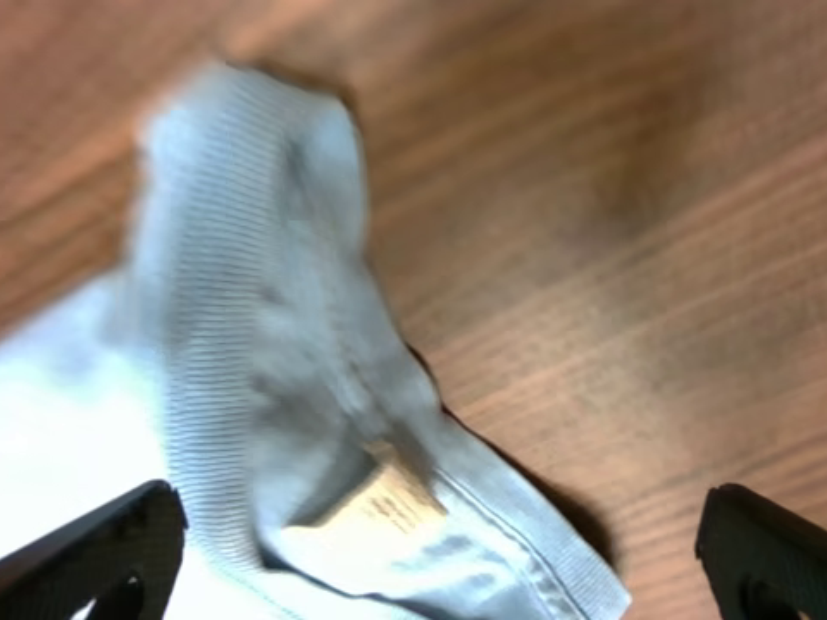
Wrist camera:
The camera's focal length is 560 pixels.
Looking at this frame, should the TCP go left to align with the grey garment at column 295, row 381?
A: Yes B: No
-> A: Yes
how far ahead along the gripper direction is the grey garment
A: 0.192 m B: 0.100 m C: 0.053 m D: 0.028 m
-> C: 0.053 m
